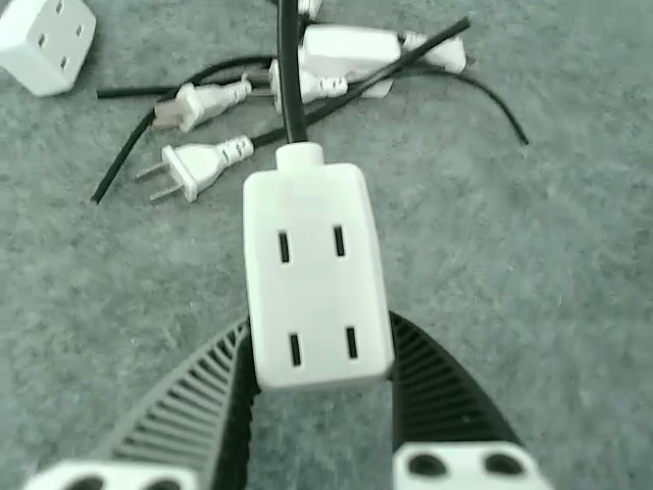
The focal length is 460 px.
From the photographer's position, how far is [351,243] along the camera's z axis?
4.17 inches

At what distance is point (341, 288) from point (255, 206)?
0.090 feet

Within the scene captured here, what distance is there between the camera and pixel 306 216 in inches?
4.21

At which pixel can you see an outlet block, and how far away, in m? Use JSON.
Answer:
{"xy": [310, 240], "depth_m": 0.106}

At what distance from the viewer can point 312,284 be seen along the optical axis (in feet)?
0.342

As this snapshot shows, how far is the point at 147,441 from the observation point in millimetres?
81

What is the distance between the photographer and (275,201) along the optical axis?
0.108 m

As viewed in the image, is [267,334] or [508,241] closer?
[267,334]

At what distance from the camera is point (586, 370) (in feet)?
0.702

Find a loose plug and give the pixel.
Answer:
(199, 168)

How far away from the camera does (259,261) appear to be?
0.345 feet

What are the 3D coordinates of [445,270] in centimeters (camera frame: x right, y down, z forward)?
(5.8, 1.3, 20.8)

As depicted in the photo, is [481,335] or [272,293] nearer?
[272,293]

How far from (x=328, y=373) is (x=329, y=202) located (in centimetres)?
3.8

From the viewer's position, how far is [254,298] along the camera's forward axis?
0.104 metres

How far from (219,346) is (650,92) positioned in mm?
285

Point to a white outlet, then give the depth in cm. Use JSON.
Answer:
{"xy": [316, 265], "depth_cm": 10.5}

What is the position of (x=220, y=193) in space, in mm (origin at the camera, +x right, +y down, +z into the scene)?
(-41, -21, 199)

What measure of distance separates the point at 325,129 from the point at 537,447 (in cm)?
16.6
